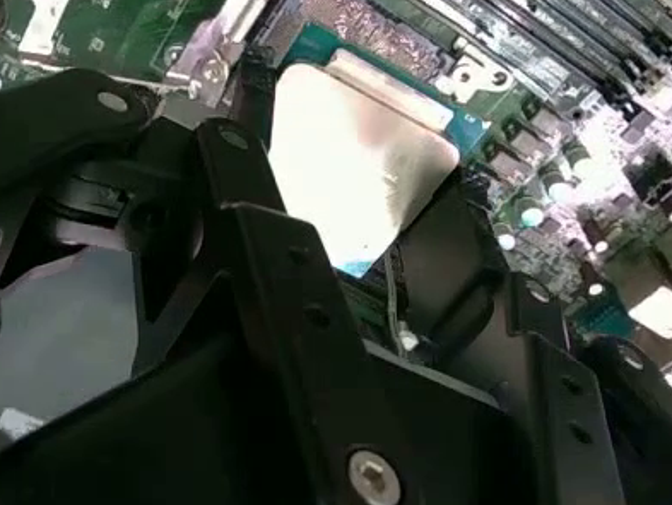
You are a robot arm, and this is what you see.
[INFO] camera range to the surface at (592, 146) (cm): 24.6
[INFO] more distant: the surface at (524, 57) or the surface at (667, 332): surface at (667, 332)
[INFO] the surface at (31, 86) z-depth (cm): 9.3
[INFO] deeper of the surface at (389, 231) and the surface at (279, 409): surface at (389, 231)
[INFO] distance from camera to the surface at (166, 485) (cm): 6.2
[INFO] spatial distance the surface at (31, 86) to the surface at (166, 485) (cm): 6.1
